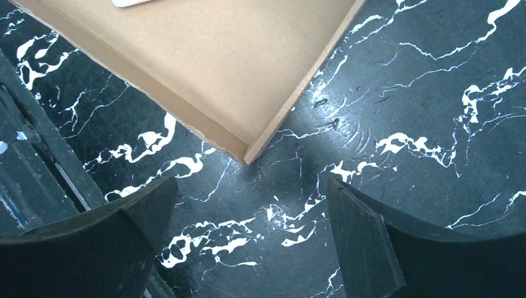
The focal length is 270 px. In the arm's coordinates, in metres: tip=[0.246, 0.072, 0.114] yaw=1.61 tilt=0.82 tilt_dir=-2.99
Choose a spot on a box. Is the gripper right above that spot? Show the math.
Box: pixel (221, 57)
Going straight down, the gripper lands at: (266, 164)
Error right in the image ~ -0.040 m
Error up in the image ~ 0.097 m
Image right, in the arm's axes = (cos(yaw), sin(yaw)) = (cos(1.61), sin(1.61)) = (-0.039, 0.999)
Image up, in the arm's axes = (-sin(yaw), cos(yaw)) = (-0.999, -0.039)
Move = error right * image right + error up * image up = -0.040 * (-0.039, 0.999) + 0.097 * (-0.999, -0.039) = (-0.095, -0.044) m
Target = tip + move = (0.246, 0.072) + (-0.095, -0.044) = (0.151, 0.028) m
Length of the move = sqrt((-0.095)**2 + (-0.044)**2) = 0.105 m
Lined up (within 0.02 m)? 0.105 >= 0.02, so no
